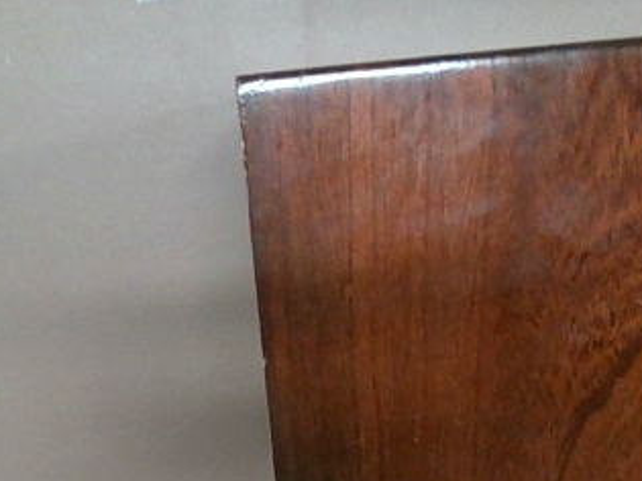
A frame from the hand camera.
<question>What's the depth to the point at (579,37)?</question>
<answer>52 cm.</answer>
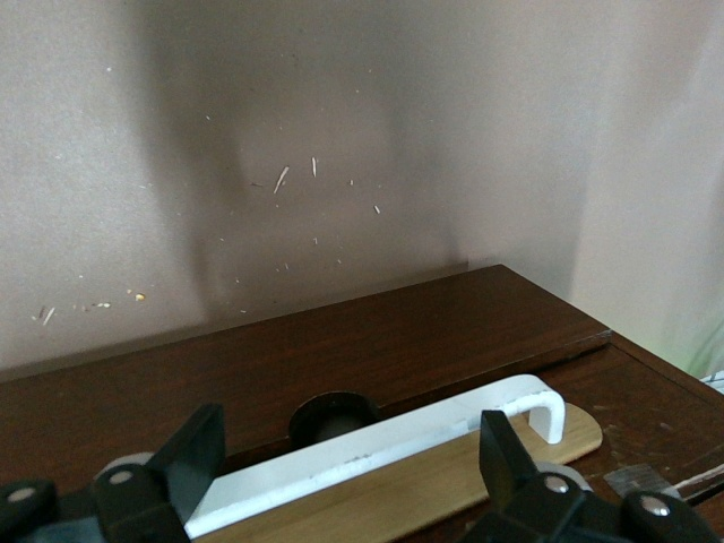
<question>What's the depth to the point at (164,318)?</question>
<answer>26 cm.</answer>
